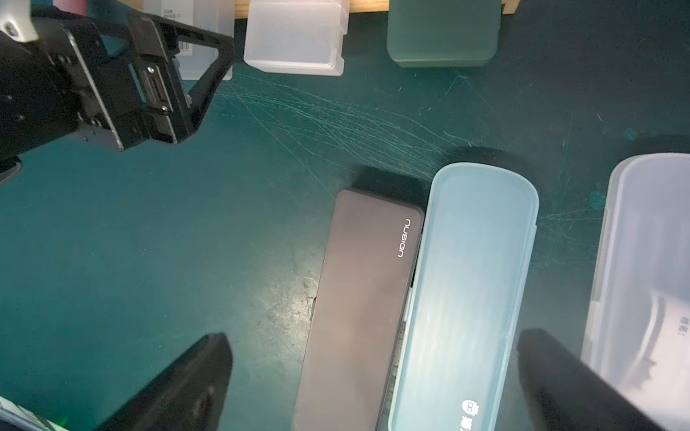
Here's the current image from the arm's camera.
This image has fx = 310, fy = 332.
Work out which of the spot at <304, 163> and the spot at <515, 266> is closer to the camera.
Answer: spot at <515, 266>
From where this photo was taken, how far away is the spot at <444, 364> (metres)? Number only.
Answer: 0.24
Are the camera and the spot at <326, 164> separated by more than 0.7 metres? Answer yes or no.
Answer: no
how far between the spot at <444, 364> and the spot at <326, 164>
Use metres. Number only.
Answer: 0.17
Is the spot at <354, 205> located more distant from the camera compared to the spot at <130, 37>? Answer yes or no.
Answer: yes
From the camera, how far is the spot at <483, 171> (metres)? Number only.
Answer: 0.21
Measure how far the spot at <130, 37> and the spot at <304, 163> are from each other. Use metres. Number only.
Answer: 0.14
